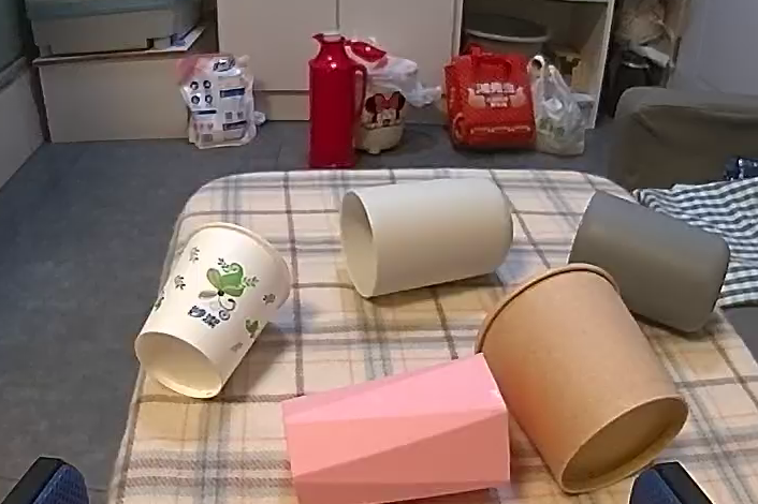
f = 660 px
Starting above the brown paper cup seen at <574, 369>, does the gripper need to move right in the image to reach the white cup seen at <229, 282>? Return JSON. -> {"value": "no"}
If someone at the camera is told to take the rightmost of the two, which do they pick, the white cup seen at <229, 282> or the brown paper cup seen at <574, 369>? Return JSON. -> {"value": "the brown paper cup"}
